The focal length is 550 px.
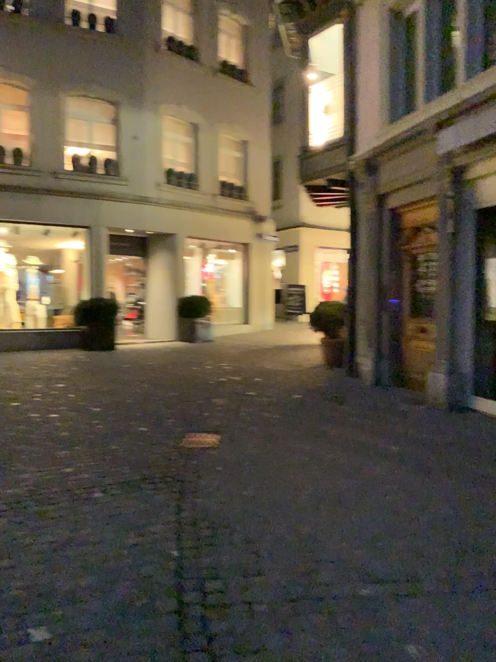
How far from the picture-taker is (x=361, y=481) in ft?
12.5

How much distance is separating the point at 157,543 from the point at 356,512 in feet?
3.94

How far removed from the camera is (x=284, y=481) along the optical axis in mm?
3840

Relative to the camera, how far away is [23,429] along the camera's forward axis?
16.4 feet

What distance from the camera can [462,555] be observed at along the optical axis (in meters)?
2.71

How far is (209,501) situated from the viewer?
347 centimetres

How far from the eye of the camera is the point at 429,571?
2568 millimetres

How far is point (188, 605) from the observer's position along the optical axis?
2338mm

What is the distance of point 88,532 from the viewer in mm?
2992

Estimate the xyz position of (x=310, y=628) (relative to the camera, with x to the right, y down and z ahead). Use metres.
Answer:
(0.25, 1.20, 2.17)

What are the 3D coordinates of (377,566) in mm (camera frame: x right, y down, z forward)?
(625, 1162, 2631)

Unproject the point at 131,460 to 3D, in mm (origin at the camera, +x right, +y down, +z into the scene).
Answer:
(-898, 1064, 4277)

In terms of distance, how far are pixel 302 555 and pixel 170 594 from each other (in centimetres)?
71

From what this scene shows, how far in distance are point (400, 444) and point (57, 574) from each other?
9.76 feet

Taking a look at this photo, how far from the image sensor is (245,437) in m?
4.98
